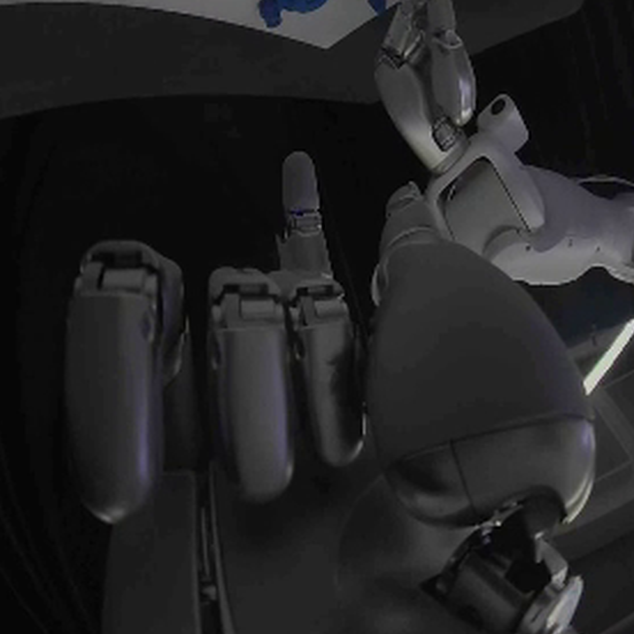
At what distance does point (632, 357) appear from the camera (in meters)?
1.59

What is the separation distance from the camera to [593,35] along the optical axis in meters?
0.72

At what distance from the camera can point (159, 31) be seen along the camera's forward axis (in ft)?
0.69

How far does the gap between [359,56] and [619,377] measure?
267.7 centimetres

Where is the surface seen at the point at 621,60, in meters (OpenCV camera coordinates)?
(1.293, -0.824, 0.683)

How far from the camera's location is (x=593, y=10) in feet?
2.22

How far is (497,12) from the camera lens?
0.36 meters

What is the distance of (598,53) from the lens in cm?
73.8

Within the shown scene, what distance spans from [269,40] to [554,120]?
50.61 inches

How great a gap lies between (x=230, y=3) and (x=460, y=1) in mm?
334

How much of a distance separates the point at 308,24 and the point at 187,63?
5.75 inches

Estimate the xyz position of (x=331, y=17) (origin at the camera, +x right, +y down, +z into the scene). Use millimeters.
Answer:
(8, -279, 289)

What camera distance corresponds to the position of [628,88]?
2.319 feet

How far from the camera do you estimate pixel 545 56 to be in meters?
0.86

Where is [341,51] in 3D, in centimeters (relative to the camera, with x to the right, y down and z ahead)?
(2.8, -31.8, 39.1)

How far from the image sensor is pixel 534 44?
84.7 centimetres

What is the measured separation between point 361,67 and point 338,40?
160 mm
